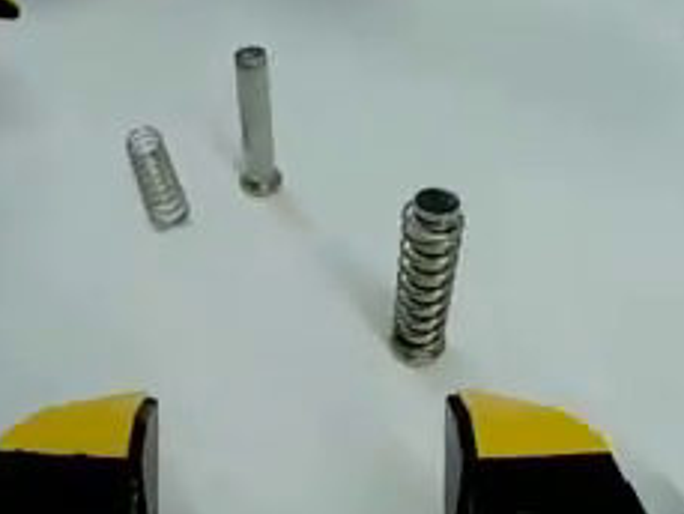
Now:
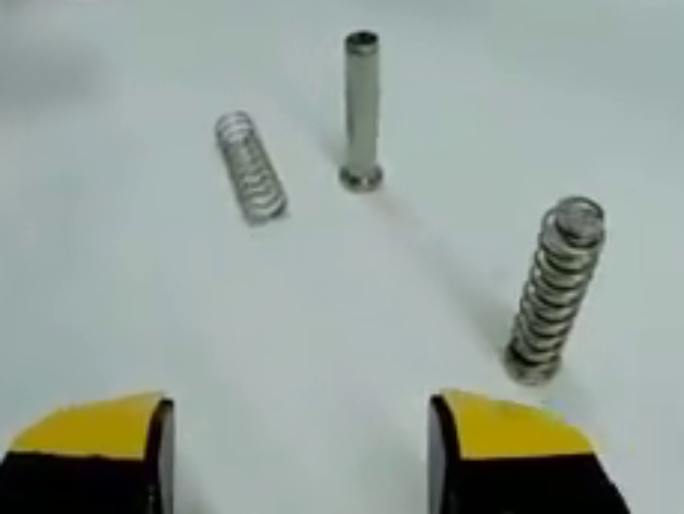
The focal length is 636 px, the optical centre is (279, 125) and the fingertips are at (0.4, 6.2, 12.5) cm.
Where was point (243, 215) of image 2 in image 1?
[151, 223]
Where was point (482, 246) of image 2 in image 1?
[371, 242]
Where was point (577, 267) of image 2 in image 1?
[441, 251]
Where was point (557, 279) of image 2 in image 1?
[424, 264]
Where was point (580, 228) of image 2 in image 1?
[438, 215]
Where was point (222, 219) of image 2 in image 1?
[133, 228]
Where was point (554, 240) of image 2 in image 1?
[415, 229]
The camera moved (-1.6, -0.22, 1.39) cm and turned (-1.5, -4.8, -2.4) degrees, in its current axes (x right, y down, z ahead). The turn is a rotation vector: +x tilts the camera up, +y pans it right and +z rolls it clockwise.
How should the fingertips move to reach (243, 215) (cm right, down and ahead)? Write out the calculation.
Same point in image 1: (151, 223)
Lens distortion: too large to triangulate
Depth by eye: about 22.1 cm
Right of the camera = (x - centre x) * depth / focal length = (243 - 279) * 22.1 / 636 = -1.3 cm
Down from the camera = (y - centre y) * depth / focal length = (215 - 125) * 22.1 / 636 = 3.1 cm
From the fingertips = (right, down, depth) - fingertips = (-1.3, 3.1, 22.1) - (0.4, 6.2, 12.5) = (-1.7, -3.1, 9.6) cm
Between the fingers? no
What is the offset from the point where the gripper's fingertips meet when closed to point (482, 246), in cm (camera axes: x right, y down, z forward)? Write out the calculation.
Same point in image 1: (371, 242)
Lens distortion: too large to triangulate
Depth by eye: about 20.0 cm
Right of the camera: about 6.7 cm
Down from the camera: about 4.0 cm
From the fingertips = (right, down, depth) - fingertips = (6.7, 4.0, 20.0) - (0.4, 6.2, 12.5) = (6.3, -2.2, 7.5) cm
Between the fingers? no
